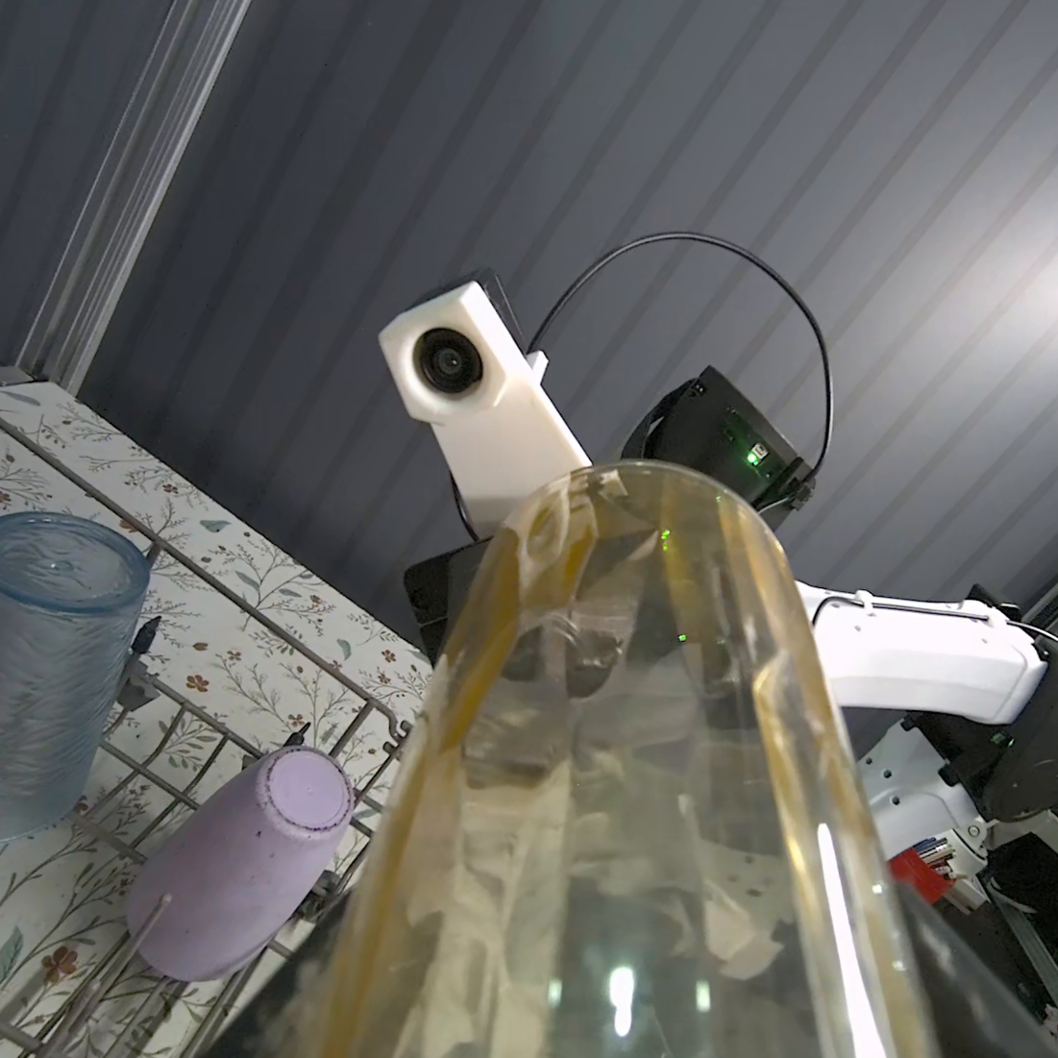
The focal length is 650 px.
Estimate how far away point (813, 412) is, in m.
0.683
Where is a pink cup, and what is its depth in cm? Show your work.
Pixel: (235, 870)
Endpoints: (193, 815), (291, 913)
Span in the image = √((291 − 193)² + (913 − 815)²) = 139 px
Actual span ≈ 6.9 cm
Depth = focal length × actual span / span in the image = 650 × 6.9 / 139 = 32.3 cm
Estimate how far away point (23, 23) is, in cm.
47.6
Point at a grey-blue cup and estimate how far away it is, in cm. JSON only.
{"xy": [18, 669], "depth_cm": 28.2}
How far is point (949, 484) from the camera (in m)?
0.704
